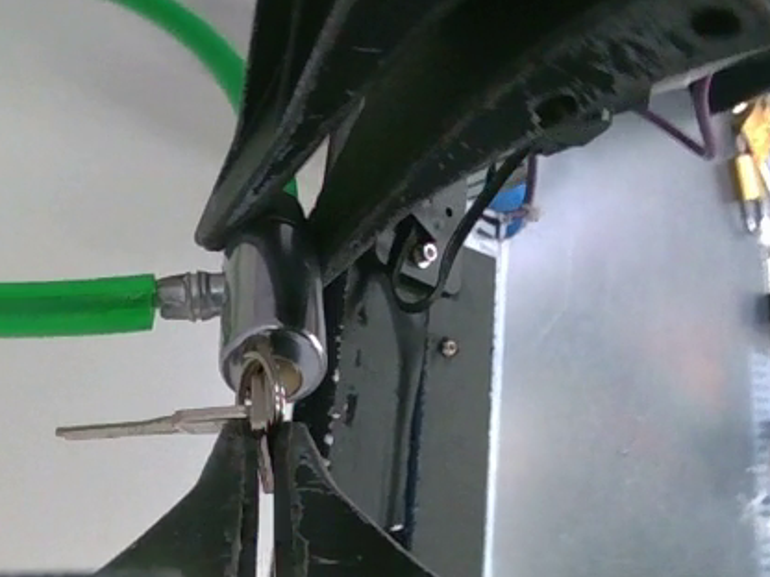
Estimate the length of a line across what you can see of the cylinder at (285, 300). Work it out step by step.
Physical span ≈ 1.9 cm
Opposite edges: (226, 300), (321, 300)
Span in pixels = 321 − 226 = 95 px
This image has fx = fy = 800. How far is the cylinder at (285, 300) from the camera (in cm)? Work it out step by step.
Depth = focal length × physical span / span in pixels = 800 × 1.9 / 95 = 16.0 cm
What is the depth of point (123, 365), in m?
0.34
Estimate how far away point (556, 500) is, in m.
0.50
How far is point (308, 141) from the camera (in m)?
0.17
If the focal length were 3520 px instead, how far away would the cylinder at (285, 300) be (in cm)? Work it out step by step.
Depth = focal length × physical span / span in pixels = 3520 × 1.9 / 95 = 70.4 cm
